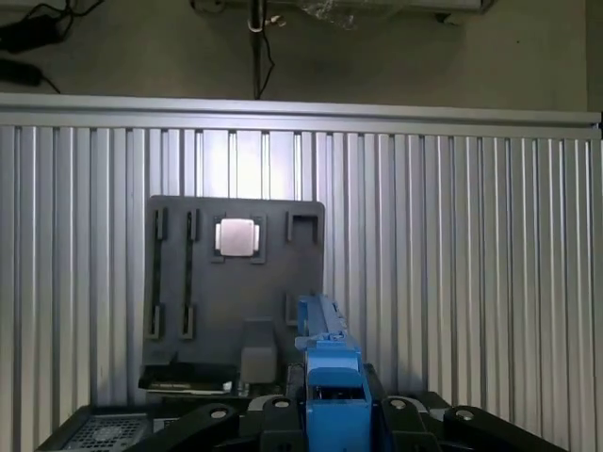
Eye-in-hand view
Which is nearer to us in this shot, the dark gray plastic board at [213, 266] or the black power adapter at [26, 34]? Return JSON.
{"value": "dark gray plastic board"}
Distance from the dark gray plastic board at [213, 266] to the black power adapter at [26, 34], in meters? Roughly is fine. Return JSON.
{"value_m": 1.30}
